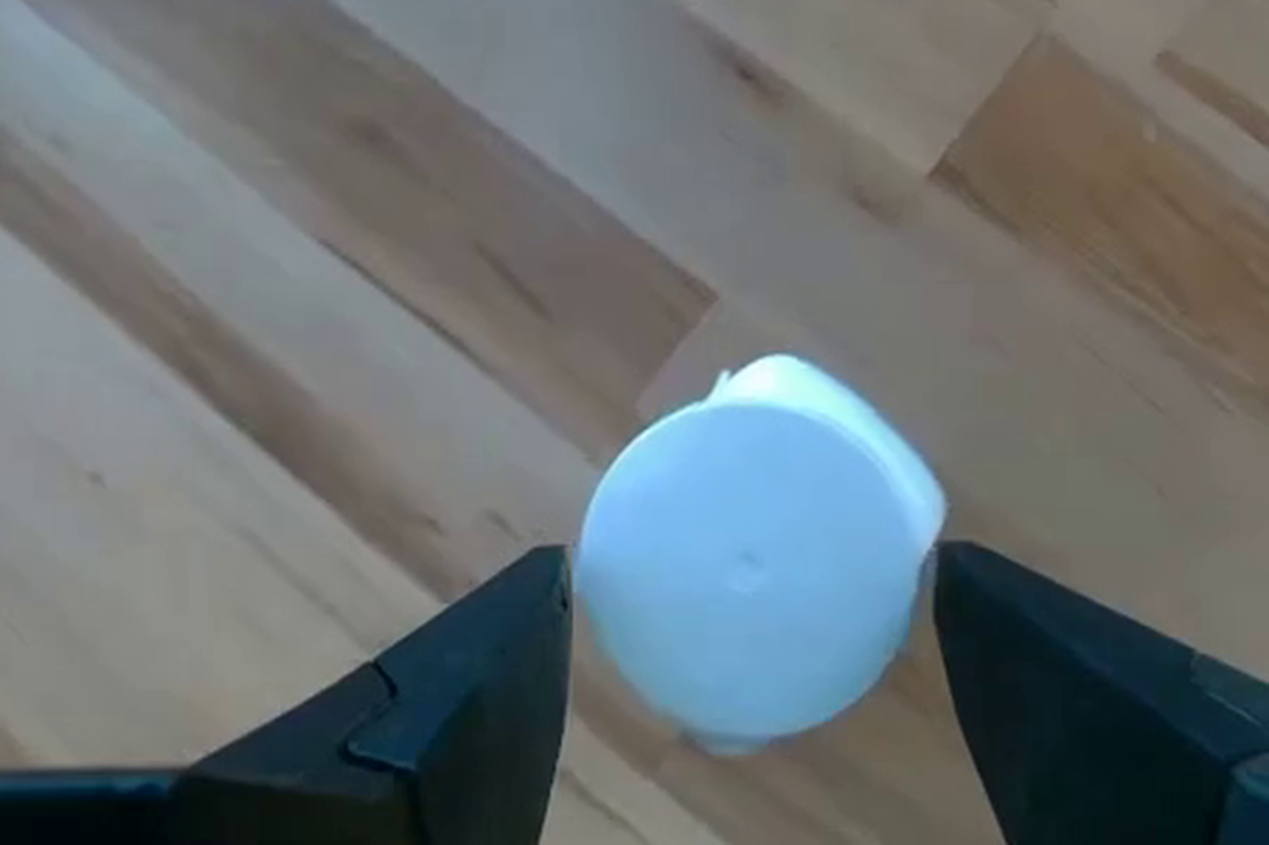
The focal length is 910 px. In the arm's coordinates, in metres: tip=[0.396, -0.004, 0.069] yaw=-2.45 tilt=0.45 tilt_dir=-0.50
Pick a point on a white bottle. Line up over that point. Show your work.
White bottle: at (765, 509)
Going straight down, the gripper lands at: (770, 580)
Error right in the image ≈ 0.001 m
Error up in the image ≈ 0.009 m
Image right, in the arm's axes = (cos(yaw), sin(yaw)) = (cos(-2.45), sin(-2.45)) = (-0.770, -0.638)
Image up, in the arm's axes = (-sin(yaw), cos(yaw)) = (0.638, -0.770)
Move = error right · image right + error up · image up = 0.001 · (-0.770, -0.638) + 0.009 · (0.638, -0.770) = (0.005, -0.008) m
New position = tip + move = (0.396, -0.004) + (0.005, -0.008) = (0.401, -0.012) m
Distance to move = √(0.005² + (-0.008)²) = 0.009 m
Lined up already (within 0.02 m)? 0.009 < 0.02, so yes
